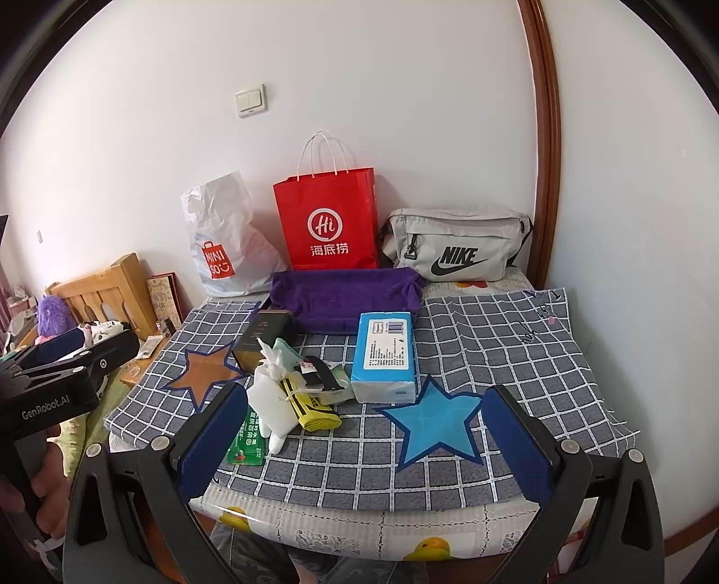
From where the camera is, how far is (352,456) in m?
0.33

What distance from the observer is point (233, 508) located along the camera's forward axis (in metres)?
0.26

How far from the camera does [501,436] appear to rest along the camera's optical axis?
0.09m

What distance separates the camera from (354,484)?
29.4cm

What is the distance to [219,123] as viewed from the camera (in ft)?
1.96

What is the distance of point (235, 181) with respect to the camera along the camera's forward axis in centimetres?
54.4

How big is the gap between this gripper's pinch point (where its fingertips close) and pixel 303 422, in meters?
0.23

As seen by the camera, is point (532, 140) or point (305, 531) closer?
point (305, 531)

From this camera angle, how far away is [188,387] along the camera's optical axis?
1.455 feet

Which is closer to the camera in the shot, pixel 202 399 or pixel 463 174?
pixel 202 399

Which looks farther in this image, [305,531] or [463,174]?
[463,174]

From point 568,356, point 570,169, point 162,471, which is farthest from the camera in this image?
point 570,169

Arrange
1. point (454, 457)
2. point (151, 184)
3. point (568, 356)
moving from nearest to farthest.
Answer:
point (454, 457) < point (568, 356) < point (151, 184)

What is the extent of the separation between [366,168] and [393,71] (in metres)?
0.29

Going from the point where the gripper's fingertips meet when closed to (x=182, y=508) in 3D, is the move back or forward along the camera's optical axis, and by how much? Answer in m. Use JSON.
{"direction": "back", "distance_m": 0.089}

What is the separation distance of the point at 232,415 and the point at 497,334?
51.1cm

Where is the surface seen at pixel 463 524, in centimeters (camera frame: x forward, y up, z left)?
(23.3, -25.4, -11.5)

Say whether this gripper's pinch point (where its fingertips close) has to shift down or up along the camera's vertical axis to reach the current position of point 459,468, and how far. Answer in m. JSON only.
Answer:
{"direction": "down", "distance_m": 0.170}

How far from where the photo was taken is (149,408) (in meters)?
0.39

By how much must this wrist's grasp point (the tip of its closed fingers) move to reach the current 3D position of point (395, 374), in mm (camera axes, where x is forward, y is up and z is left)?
(246, -59, -41)

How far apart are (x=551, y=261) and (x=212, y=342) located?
940 millimetres

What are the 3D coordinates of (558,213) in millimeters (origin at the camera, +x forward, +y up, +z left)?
(611, 262, -546)

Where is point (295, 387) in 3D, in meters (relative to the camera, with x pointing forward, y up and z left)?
(0.365, -0.113, 0.097)

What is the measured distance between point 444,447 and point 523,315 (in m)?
0.36

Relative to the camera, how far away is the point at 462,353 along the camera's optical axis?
449mm

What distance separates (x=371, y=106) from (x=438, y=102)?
175mm

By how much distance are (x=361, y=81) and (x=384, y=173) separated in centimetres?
26.9
